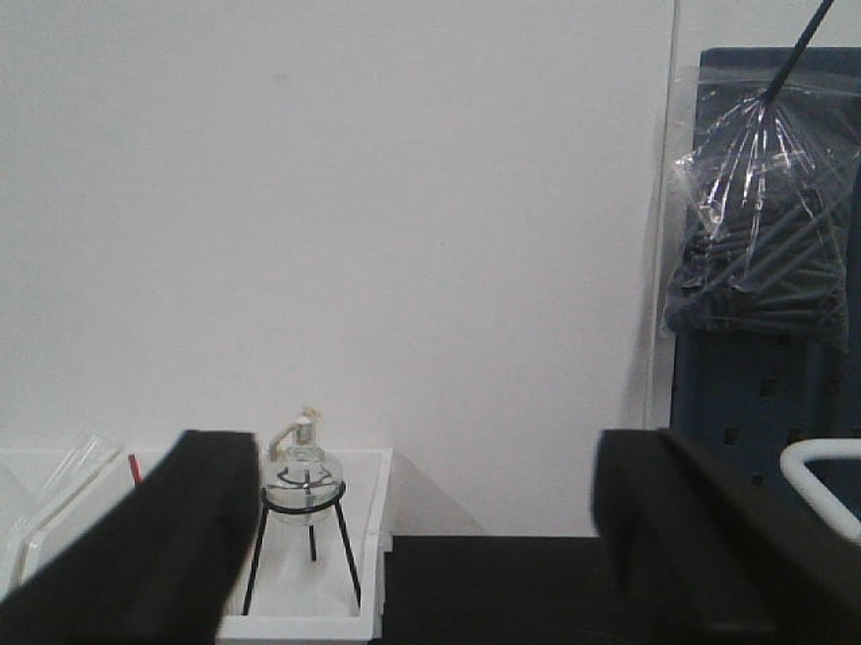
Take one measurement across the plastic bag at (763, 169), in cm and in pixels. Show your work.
Physical span ≈ 26.2 cm
Edge pixels: (752, 330), (770, 70)
Span in pixels = sqrt((770 - 752)^2 + (330 - 70)^2) = 261 px
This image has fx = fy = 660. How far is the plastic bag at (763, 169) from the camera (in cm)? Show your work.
Depth = focal length * physical span / span in pixels = 660 * 26.2 / 261 = 66.3 cm
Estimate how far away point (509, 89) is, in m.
0.695
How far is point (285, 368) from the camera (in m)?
0.760
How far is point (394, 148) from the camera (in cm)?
70.7
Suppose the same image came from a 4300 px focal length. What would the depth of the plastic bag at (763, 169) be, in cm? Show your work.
Depth = focal length * physical span / span in pixels = 4300 * 26.2 / 261 = 431.6 cm
